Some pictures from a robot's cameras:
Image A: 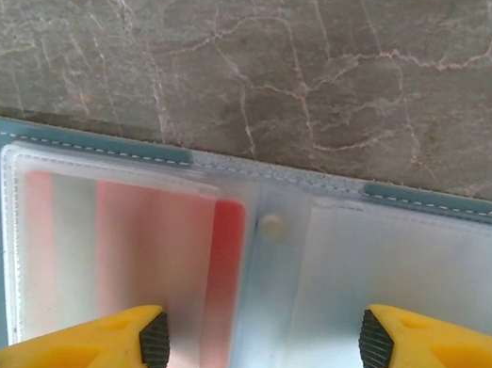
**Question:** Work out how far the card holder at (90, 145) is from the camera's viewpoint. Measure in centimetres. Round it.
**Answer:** 10

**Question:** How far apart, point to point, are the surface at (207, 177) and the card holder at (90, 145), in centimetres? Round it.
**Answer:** 3

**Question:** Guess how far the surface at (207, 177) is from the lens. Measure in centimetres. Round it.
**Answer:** 9

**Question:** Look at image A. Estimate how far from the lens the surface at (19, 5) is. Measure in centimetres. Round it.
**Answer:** 9

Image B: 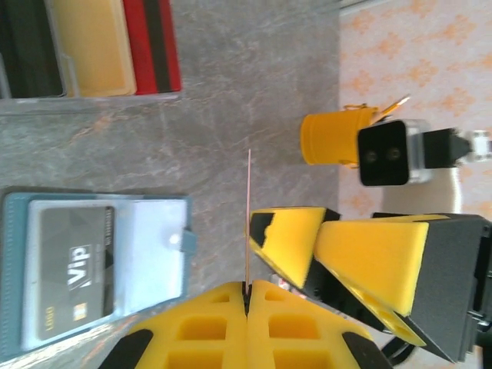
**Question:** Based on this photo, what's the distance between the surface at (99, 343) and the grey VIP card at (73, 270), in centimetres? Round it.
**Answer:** 7

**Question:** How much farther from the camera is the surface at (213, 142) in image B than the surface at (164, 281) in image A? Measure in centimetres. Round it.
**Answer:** 25

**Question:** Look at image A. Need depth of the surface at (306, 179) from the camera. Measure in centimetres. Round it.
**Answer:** 9

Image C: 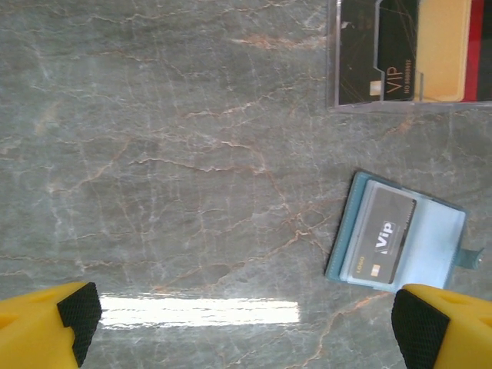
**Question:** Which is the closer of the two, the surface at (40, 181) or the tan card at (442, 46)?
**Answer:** surface at (40, 181)

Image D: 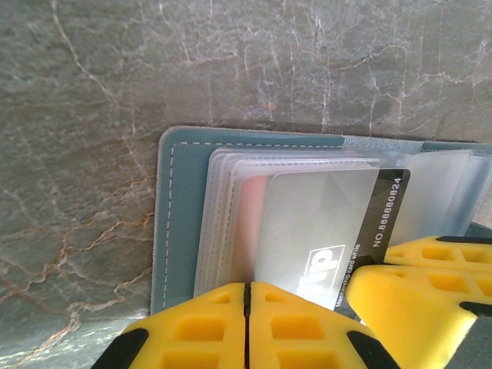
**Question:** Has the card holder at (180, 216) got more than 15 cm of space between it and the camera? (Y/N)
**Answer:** N

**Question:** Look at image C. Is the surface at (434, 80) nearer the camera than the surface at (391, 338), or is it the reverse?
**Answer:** surface at (434, 80)

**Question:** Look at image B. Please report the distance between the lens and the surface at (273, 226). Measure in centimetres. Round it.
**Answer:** 19

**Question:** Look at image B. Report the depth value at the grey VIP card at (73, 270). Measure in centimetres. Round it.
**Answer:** 21

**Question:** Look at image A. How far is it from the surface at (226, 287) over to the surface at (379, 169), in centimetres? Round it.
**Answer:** 5

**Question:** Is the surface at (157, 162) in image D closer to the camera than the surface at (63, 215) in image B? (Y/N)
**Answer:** Y

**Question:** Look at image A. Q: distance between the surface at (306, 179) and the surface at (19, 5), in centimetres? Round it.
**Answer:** 8

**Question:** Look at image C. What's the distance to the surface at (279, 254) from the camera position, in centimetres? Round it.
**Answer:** 26

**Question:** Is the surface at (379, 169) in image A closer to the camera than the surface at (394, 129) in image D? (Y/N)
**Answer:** Y

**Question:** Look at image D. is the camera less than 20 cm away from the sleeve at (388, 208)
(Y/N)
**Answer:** Y

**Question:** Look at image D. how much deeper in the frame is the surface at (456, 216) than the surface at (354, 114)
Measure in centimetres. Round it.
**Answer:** 5

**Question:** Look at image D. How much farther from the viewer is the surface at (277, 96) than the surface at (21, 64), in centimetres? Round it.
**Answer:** 3

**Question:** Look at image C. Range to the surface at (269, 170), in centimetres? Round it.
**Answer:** 25

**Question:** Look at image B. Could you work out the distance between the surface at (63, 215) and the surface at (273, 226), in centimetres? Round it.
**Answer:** 14

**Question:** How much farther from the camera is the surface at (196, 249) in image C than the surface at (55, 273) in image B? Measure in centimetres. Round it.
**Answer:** 4

